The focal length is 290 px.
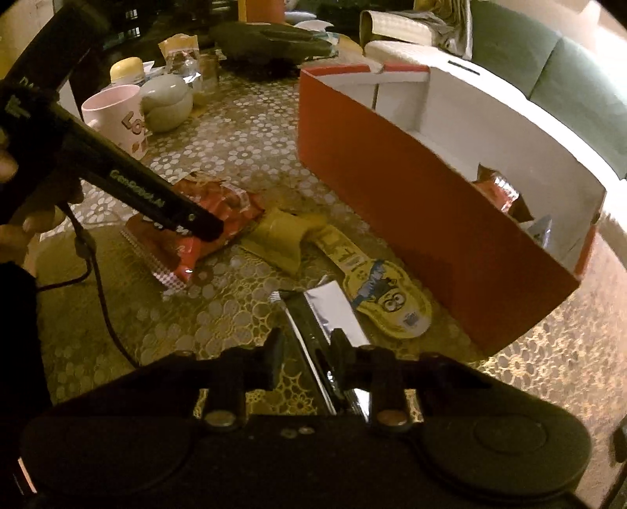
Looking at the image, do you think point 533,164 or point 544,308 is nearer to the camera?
point 544,308

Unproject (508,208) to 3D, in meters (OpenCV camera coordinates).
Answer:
(0.190, -0.055, 0.225)

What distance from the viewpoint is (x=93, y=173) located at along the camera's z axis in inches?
4.12

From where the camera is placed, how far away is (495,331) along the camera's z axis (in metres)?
0.171

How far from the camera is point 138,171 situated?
122 mm

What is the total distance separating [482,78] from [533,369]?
135.5 cm

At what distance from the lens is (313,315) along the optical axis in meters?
0.176

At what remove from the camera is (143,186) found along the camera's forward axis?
0.128 meters

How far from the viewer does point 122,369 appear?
0.174m

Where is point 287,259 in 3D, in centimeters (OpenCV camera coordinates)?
(-1.6, -0.6, 23.2)

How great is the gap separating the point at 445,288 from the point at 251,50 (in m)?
0.485

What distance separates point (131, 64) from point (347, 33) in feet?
5.033

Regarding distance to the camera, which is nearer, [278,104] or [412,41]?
[278,104]

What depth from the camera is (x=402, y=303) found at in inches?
8.09

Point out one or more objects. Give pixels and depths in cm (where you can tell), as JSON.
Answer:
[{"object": "pink mug", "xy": [117, 114], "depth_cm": 25.0}, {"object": "olive pouch", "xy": [282, 234], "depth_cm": 22.6}, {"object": "orange box", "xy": [412, 204], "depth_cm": 19.3}, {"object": "pale round pot", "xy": [167, 102], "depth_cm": 32.1}, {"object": "silver wrapper", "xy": [325, 309]}, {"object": "green sofa", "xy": [568, 78]}]

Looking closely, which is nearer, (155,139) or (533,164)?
(533,164)

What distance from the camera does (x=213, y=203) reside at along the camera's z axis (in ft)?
0.707

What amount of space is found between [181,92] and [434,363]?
431 millimetres
